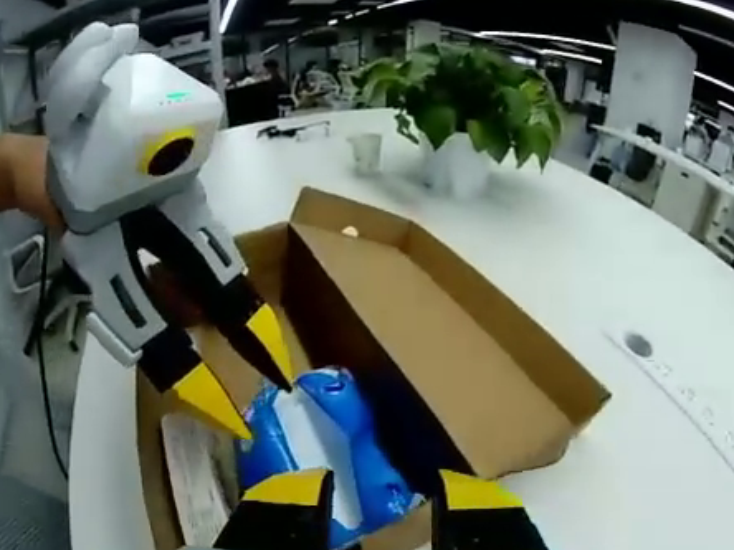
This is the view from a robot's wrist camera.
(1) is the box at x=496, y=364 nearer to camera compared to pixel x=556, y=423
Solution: no
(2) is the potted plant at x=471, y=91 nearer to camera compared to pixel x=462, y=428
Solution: no
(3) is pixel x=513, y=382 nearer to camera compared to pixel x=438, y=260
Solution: yes
